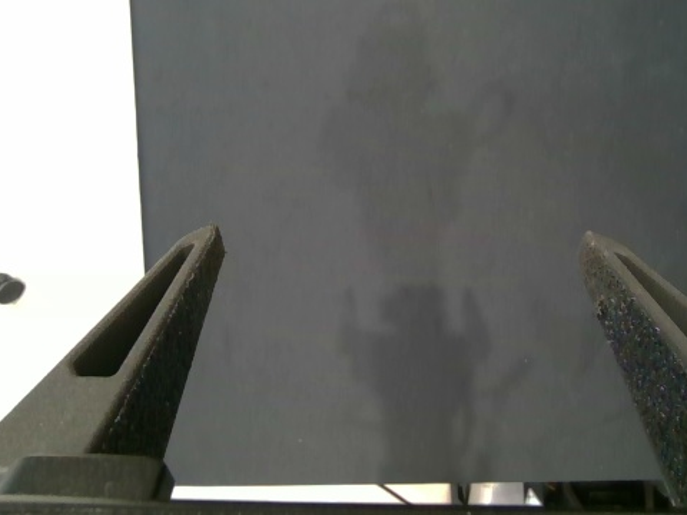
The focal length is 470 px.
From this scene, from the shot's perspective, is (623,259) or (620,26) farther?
(620,26)

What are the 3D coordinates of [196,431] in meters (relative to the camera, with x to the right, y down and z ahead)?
(-0.142, 0.169, 0.456)

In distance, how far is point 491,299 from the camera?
419mm

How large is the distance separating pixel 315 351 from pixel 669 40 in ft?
1.404

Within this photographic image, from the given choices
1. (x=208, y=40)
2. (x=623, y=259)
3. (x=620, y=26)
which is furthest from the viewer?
(x=208, y=40)

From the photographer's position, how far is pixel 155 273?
4.01 inches

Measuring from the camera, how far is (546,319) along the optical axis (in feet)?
1.348

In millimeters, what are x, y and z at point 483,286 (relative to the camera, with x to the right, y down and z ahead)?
(128, 27, 420)

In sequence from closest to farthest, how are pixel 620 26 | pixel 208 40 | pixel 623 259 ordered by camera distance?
pixel 623 259 < pixel 620 26 < pixel 208 40

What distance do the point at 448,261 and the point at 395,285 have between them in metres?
0.054

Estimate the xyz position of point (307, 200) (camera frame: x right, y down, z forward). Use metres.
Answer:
(-0.034, -0.054, 0.445)

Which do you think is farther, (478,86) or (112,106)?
(112,106)

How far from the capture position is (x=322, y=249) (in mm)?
442

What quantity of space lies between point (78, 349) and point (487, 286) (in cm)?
38.2

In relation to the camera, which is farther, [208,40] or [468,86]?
[208,40]

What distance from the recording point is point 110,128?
49.0cm

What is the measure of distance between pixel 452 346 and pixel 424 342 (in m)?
0.026

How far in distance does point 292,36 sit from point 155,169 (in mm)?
189

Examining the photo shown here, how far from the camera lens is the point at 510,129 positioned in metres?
0.419

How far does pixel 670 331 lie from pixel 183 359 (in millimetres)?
98

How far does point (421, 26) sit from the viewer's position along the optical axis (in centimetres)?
43.3

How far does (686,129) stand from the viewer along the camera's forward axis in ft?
1.303

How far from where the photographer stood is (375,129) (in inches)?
17.22
